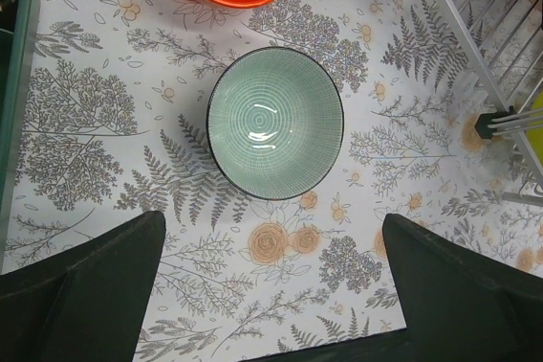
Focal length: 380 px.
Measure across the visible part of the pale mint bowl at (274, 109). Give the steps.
True size ~ 11.1 cm
Edges: (269, 198), (281, 47)
Apparent size = sqrt((281 - 269)**2 + (198 - 47)**2) = 151 px
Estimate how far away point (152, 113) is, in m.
0.294
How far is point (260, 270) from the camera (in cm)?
35.0
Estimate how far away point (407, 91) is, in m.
0.399
